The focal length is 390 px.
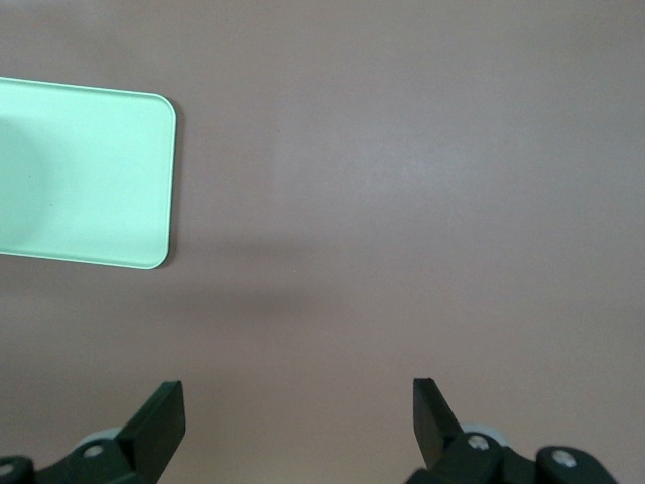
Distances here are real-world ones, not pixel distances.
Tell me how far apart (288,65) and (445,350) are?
1.644 ft

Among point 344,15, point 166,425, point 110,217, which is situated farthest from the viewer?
point 110,217

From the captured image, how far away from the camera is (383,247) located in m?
0.603

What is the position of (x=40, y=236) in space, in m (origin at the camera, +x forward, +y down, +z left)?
(0.607, -0.011, 0.447)

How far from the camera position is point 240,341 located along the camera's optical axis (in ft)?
2.051

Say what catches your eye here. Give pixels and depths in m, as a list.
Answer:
- tray (81,177): 0.596 m

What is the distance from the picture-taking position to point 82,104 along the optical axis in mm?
584

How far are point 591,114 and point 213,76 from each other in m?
0.565

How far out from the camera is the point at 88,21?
572 mm

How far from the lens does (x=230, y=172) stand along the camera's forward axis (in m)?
0.595

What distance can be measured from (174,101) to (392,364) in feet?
1.735

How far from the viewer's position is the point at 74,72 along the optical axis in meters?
0.581

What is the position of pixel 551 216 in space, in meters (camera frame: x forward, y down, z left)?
(0.592, -0.042, -0.347)

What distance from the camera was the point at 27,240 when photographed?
0.608m

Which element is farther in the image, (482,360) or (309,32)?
(482,360)

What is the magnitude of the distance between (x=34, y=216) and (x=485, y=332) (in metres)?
0.731

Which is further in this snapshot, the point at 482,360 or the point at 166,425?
the point at 482,360

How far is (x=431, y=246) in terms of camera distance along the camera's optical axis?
0.601 metres
